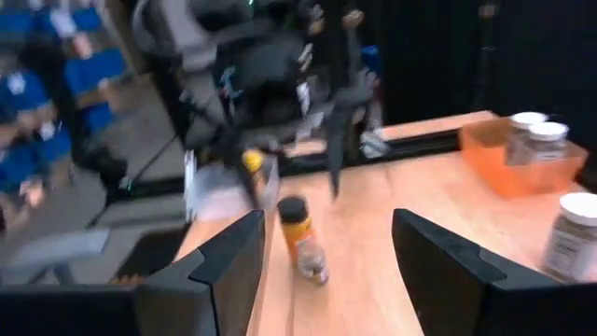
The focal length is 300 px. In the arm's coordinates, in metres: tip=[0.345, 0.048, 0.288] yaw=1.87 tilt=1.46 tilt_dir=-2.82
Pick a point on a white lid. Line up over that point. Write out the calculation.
White lid: pixel (576, 202)
Where the gripper would land: below the image
Offset right in the image ≈ 0.267 m
Offset up in the image ≈ 0.195 m
Image right, in the arm's axes = (cos(yaw), sin(yaw)) = (cos(1.87), sin(1.87)) = (-0.295, 0.956)
Image up, in the arm's axes = (-sin(yaw), cos(yaw)) = (-0.956, -0.295)
Move = offset right × image right + offset up × image up = 0.267 × (-0.295, 0.956) + 0.195 × (-0.956, -0.295) = (-0.265, 0.198) m
Goal = tip + move = (0.345, 0.048) + (-0.265, 0.198) = (0.080, 0.246) m
Length of the move = √((-0.265)² + 0.198²) = 0.331 m
Lined up already (within 0.02 m)? 0.331 ≥ 0.02, so no
